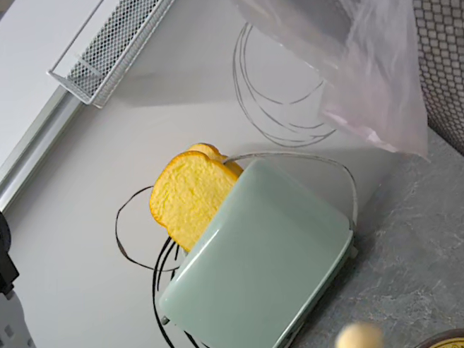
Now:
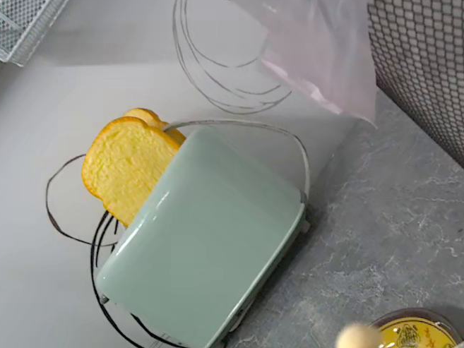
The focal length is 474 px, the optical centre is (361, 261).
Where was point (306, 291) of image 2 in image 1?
[354, 314]
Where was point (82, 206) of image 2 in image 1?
[148, 233]
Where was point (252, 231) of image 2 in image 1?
[303, 256]
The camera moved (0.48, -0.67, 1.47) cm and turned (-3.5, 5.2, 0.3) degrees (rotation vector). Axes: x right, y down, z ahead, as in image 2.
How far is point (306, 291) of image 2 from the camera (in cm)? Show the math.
In image 1: (354, 314)
Lens distortion: small
With the camera's turn undone = (354, 314) rotated by (3.5, -5.2, -0.3) degrees = (311, 285)
Parallax in y = 285 - 291 = -6 px, too small to triangulate
Depth by eye ≈ 51.2 cm
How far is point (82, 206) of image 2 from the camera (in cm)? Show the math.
In image 1: (148, 233)
Lens distortion: small
With the camera's turn undone = (148, 233) rotated by (3.5, -5.2, -0.3) degrees = (92, 203)
Parallax in x = 92 - 82 = 10 px
Pixels from centre = 92 - 361 = -269 px
Depth = (focal length · move right - pixels from centre · move ahead) / parallax = (474 · 0.48 - (-269) · 1.47) / 10 = (227.52 - (-395.43)) / 10 = 622.95 / 10 = 62.3 cm
